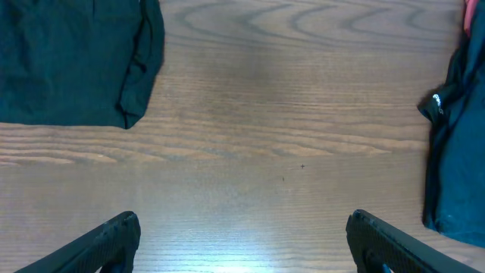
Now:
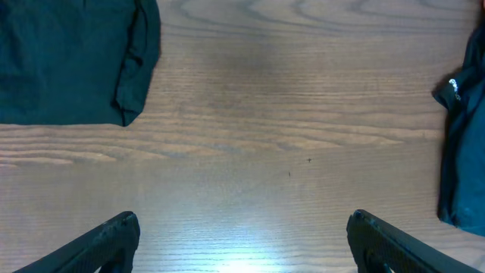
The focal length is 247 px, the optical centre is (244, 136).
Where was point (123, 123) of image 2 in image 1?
[126, 126]
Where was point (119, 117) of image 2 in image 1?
[122, 120]
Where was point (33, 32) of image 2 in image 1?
[43, 37]
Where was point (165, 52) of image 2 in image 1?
[168, 60]
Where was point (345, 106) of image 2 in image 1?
[337, 116]
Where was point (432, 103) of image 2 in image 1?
[417, 116]
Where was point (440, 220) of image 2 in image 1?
[425, 226]
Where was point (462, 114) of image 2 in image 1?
[445, 126]
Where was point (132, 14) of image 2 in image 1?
[139, 24]
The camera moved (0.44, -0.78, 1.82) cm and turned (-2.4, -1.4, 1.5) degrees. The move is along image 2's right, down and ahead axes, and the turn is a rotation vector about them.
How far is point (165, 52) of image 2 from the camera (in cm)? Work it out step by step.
Same point in image 1: (168, 60)
Lens distortion: small
With the camera's turn undone = (168, 60) rotated by (2.4, 1.4, -1.5) degrees = (171, 51)
Disparity in x = 171 - 165 = 6 px, too small to triangulate
Depth ≈ 39.2 cm
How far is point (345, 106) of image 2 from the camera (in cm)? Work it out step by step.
Same point in image 1: (337, 116)
Lens distortion: small
With the camera's turn undone = (337, 116) rotated by (2.4, 1.4, -1.5) degrees = (344, 103)
Disparity in y = 103 - 106 = -3 px, too small to triangulate
Depth ≈ 40.1 cm
